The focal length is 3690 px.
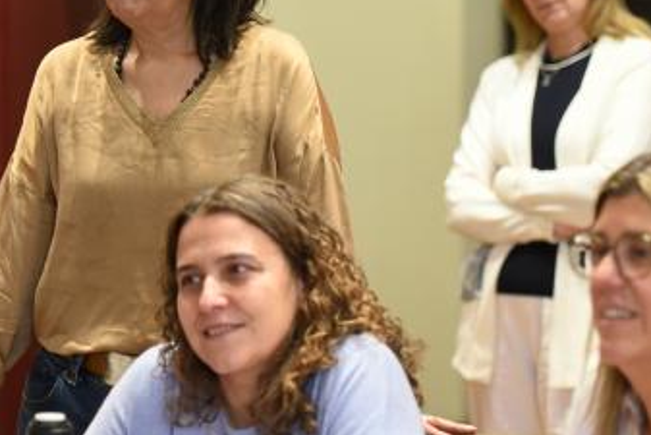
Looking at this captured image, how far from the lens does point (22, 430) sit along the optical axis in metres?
5.76

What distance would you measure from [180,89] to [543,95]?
250cm

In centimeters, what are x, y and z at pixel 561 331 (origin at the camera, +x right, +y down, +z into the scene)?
(50, 24, 776)

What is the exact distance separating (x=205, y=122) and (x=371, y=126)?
538 centimetres

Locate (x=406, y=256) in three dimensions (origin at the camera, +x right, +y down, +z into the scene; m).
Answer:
(0.24, 0.11, 10.95)

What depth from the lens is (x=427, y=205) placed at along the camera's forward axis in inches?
427

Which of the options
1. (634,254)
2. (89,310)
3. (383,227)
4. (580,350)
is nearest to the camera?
(634,254)

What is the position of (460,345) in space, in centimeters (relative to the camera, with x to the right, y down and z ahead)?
(30, 28, 817)

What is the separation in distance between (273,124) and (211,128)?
95 millimetres

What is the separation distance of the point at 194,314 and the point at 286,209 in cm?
21

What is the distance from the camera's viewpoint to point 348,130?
11.1 metres

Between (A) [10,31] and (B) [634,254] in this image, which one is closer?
(B) [634,254]

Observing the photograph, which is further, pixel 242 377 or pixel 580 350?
pixel 580 350

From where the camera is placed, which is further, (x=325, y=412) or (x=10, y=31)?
(x=10, y=31)

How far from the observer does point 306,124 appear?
18.4 ft

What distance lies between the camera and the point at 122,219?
5.65 meters

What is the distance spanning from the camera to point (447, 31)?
1069 centimetres

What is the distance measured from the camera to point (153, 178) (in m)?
5.63

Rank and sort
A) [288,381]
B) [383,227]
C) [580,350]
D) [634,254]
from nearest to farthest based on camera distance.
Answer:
[634,254]
[288,381]
[580,350]
[383,227]

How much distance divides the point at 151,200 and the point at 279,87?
10.2 inches

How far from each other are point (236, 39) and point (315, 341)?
1.14m

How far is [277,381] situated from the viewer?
4.60m

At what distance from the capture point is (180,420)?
4.65m
